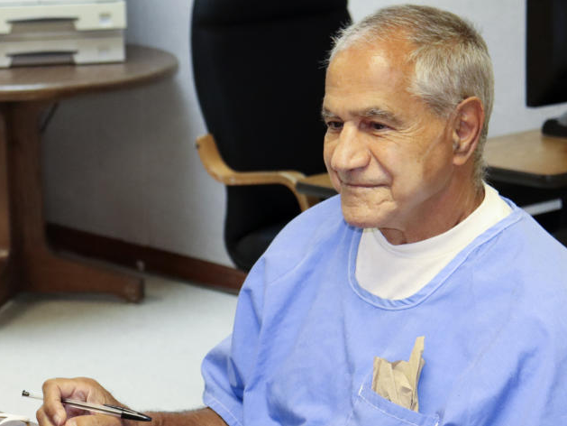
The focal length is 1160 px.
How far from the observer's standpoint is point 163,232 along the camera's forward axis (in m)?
4.09

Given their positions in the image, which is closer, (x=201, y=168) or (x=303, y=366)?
(x=303, y=366)

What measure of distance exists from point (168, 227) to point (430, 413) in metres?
3.03

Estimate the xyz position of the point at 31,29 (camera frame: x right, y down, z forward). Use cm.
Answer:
(-77, -56, 353)

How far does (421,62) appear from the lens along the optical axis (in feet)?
3.85

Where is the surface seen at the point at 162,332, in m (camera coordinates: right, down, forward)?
(-0.36, 0.36, 3.45)

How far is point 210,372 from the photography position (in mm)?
1401

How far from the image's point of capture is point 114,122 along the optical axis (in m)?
4.17

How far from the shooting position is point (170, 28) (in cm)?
389

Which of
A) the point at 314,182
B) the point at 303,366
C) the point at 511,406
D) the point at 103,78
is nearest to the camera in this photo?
the point at 511,406

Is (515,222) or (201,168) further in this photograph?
(201,168)

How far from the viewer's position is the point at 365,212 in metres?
1.20

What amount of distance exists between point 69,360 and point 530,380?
232 centimetres

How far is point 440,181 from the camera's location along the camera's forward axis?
1.22 meters

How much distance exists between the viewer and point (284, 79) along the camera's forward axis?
2.90m

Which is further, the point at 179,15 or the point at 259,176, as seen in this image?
the point at 179,15

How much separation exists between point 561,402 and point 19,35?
277 cm

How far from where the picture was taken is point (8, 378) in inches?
121

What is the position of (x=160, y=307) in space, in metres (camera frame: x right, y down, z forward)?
(-0.39, 0.30, 3.70)

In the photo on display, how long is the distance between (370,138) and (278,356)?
0.29m

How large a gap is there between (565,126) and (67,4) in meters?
1.60

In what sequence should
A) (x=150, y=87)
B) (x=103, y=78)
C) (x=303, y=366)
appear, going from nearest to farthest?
(x=303, y=366)
(x=103, y=78)
(x=150, y=87)

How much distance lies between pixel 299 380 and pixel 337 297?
10cm
